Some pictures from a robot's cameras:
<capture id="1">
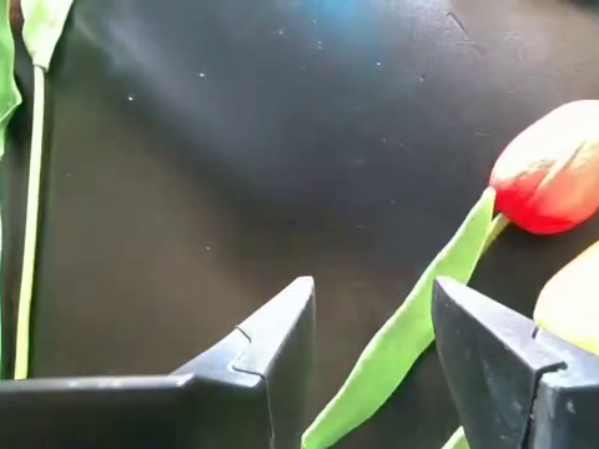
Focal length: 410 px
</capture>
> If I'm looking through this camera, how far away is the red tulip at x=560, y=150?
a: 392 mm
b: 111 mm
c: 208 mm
b: 111 mm
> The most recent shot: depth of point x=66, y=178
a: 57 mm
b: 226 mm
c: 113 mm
b: 226 mm
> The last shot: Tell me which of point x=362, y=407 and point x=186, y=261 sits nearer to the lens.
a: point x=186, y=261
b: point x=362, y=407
b: point x=362, y=407
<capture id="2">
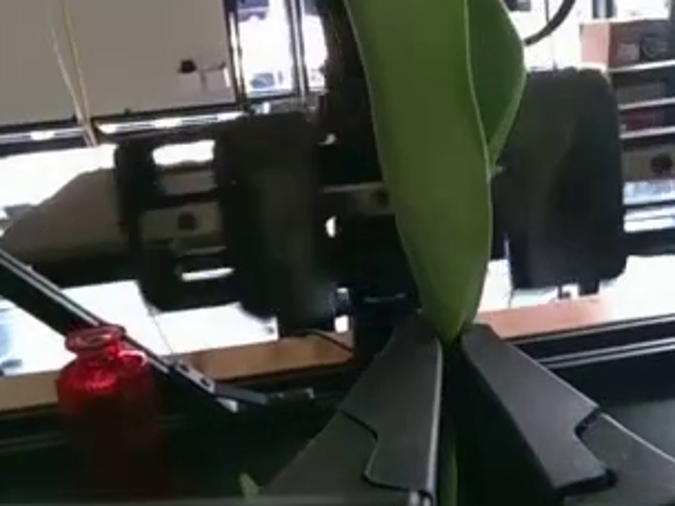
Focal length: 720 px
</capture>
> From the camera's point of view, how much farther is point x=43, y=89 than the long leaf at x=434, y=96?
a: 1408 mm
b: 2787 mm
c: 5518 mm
b: 2787 mm
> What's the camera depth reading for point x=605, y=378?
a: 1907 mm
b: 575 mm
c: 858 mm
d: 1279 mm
b: 575 mm
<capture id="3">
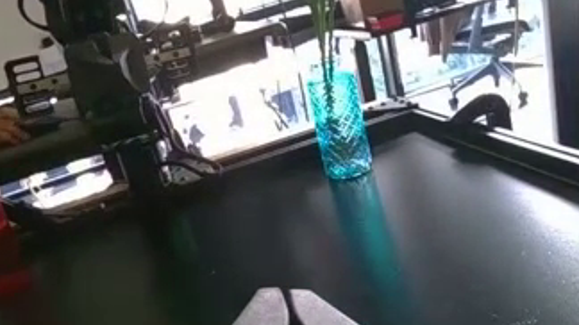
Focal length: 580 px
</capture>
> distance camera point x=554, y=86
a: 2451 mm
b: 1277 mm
a: 2451 mm
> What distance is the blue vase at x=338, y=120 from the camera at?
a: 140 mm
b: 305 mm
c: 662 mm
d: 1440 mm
c: 662 mm
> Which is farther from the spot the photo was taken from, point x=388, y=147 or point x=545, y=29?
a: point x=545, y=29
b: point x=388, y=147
a: point x=545, y=29
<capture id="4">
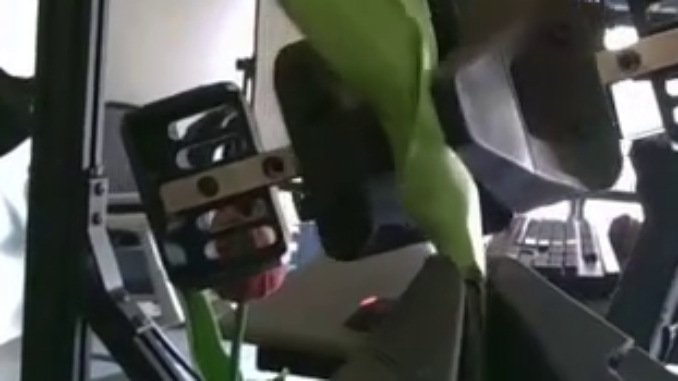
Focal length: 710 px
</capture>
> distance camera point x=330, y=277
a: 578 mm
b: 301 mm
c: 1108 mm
c: 1108 mm
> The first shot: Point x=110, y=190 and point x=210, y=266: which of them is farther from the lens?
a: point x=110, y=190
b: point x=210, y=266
a: point x=110, y=190
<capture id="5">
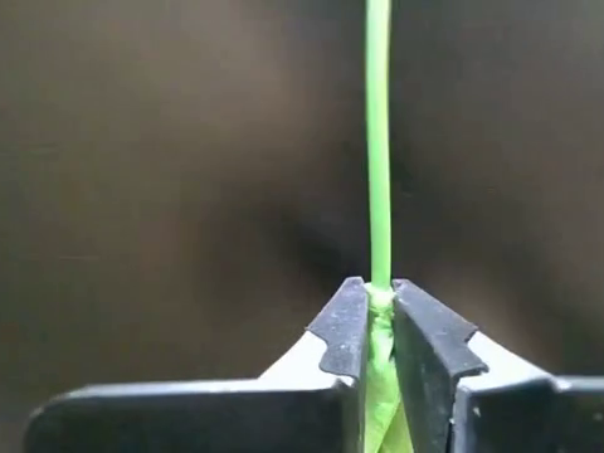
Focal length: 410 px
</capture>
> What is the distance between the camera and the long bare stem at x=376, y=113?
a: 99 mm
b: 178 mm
a: 99 mm
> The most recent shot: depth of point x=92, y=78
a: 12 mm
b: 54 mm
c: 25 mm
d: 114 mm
d: 114 mm
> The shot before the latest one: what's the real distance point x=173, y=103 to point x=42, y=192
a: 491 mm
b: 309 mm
b: 309 mm
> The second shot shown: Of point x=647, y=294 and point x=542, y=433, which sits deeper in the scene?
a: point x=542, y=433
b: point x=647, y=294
b: point x=647, y=294
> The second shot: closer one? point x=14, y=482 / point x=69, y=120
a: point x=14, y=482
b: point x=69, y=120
a: point x=14, y=482
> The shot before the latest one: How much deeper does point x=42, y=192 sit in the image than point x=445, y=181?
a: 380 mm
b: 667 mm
a: 380 mm
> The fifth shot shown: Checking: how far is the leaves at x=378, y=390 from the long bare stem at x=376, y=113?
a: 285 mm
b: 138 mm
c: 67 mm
c: 67 mm
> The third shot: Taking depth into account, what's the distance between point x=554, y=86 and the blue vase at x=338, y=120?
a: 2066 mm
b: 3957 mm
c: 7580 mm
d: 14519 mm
a: 2066 mm
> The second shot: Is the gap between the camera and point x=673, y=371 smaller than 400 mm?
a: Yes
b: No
b: No
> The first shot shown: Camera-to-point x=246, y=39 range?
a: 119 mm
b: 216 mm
b: 216 mm
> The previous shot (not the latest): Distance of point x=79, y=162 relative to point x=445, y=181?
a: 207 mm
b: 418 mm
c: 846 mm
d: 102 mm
b: 418 mm
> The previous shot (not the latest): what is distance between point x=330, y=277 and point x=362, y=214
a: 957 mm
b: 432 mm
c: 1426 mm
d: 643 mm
a: 957 mm
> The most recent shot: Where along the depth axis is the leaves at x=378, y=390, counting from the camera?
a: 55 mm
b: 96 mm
b: 96 mm
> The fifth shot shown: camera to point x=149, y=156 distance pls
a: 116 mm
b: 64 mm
a: 116 mm
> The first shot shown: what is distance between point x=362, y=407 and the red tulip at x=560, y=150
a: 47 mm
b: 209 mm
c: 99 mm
c: 99 mm
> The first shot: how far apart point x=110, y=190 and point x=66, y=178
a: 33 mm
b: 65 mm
a: 33 mm
